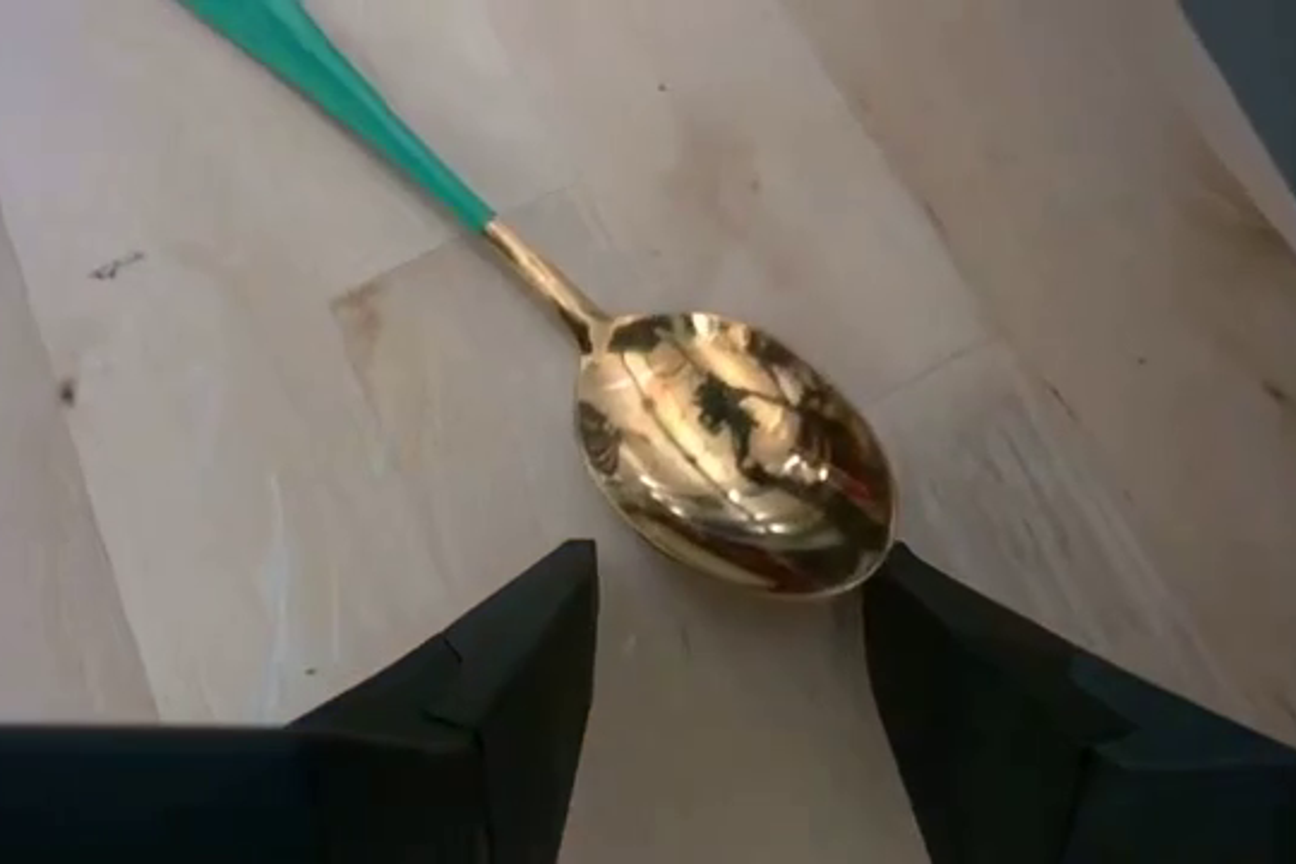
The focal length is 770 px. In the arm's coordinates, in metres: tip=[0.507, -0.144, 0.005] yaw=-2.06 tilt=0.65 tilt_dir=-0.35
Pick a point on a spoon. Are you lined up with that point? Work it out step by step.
Spoon: pixel (733, 488)
Where the gripper would land if lowered straight down: (734, 567)
Offset right in the image ≈ 0.001 m
Offset up in the image ≈ 0.007 m
Image right, in the arm's axes = (cos(yaw), sin(yaw)) = (cos(-2.06), sin(-2.06)) = (-0.470, -0.883)
Image up, in the arm's axes = (-sin(yaw), cos(yaw)) = (0.883, -0.470)
Move = offset right · image right + offset up · image up = 0.001 · (-0.470, -0.883) + 0.007 · (0.883, -0.470) = (0.006, -0.004) m
Goal = tip + move = (0.507, -0.144) + (0.006, -0.004) = (0.513, -0.148) m
Length of the move = √(0.006² + (-0.004)²) = 0.007 m
Lined up (within 0.02 m)? 0.007 < 0.02, so yes
